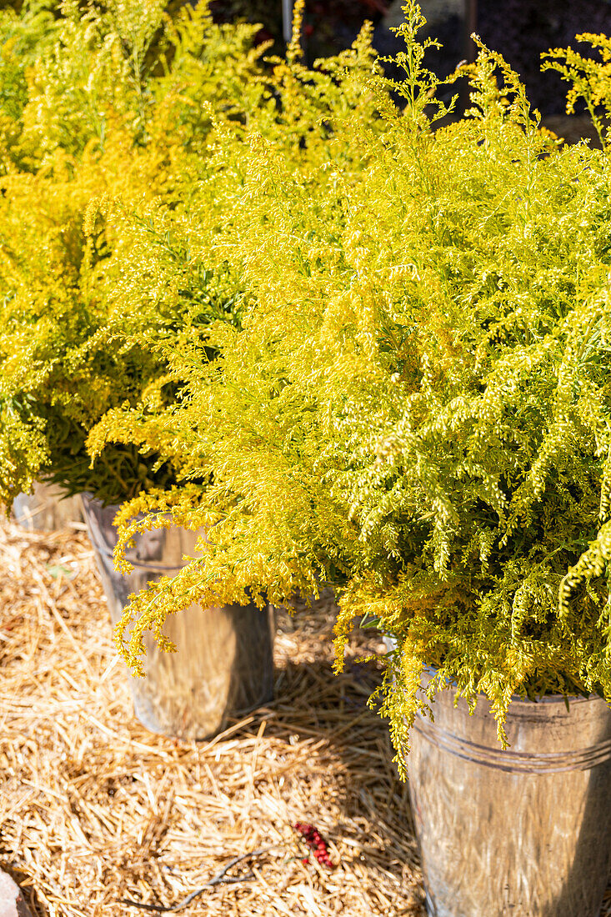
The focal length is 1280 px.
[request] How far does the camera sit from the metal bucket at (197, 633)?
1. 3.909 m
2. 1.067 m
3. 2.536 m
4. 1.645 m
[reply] 4
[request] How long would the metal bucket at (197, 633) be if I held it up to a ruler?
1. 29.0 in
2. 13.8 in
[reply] 2
